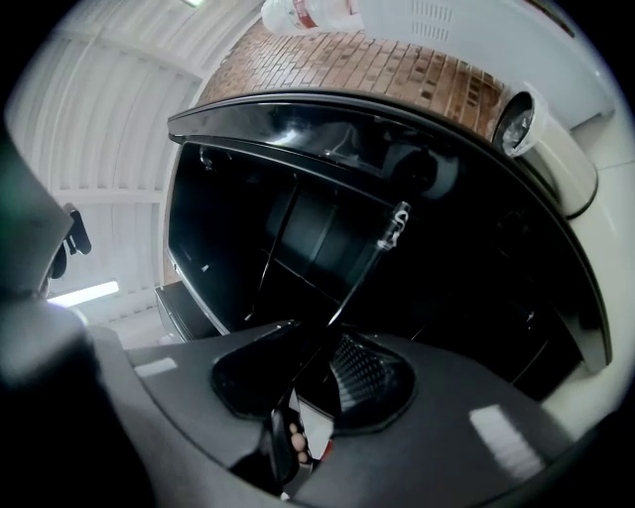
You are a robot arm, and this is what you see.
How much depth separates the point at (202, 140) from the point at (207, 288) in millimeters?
The point at (207, 288) sits 104 mm further back.

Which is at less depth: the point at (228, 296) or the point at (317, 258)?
Looks like the point at (228, 296).

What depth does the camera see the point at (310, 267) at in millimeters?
It's 520 mm away.

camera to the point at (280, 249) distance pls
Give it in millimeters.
Roughly 562 mm from the viewpoint.

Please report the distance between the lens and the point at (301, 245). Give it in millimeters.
Close to 525 mm.

